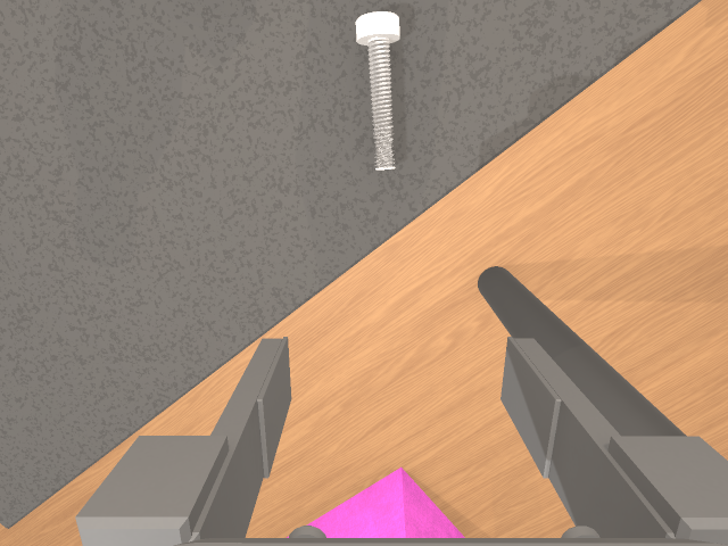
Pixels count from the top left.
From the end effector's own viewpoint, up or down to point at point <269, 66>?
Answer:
Up.
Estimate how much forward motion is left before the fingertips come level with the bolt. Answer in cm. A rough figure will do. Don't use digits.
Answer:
Thirteen centimetres.
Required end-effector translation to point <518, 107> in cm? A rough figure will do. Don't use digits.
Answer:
Eight centimetres to the right, nine centimetres up, fourteen centimetres forward.
